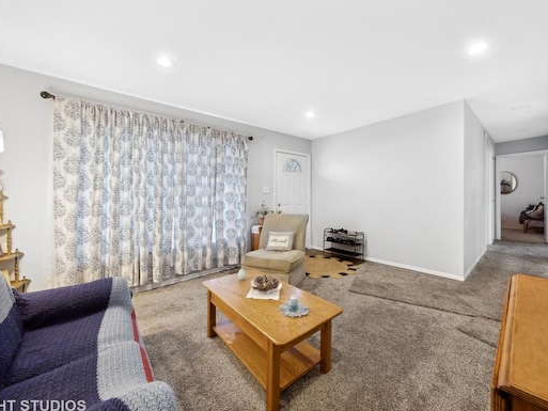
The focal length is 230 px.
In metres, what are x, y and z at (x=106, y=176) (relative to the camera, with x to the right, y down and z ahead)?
(-1.92, -0.33, 2.70)

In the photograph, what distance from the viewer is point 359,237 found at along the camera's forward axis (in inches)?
165

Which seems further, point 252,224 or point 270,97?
point 252,224

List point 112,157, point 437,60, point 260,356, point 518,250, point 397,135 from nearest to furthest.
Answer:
1. point 260,356
2. point 437,60
3. point 112,157
4. point 397,135
5. point 518,250

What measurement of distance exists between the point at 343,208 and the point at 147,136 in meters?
3.43

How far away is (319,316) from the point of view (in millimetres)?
1481

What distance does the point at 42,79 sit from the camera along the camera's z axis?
2.38 metres

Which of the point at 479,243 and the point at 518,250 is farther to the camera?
the point at 518,250

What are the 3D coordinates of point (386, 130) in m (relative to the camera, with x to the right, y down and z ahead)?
(1.84, -1.23, 3.79)

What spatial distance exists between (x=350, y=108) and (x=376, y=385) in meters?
3.14

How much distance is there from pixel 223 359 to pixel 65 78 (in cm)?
317

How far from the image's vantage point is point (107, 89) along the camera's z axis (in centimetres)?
270

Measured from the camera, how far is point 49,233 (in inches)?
95.9

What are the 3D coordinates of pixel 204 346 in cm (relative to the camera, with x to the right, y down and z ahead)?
(-53, 108, 182)

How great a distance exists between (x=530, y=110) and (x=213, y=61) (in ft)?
14.8

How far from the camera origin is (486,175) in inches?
175

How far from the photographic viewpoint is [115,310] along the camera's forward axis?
1490 millimetres

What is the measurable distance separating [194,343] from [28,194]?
2.23 meters

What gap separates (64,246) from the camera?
96.5 inches

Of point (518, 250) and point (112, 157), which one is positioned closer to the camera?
point (112, 157)

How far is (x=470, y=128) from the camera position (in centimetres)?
327

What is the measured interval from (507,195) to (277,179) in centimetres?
841

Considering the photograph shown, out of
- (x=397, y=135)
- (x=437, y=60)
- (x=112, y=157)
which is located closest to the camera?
(x=437, y=60)
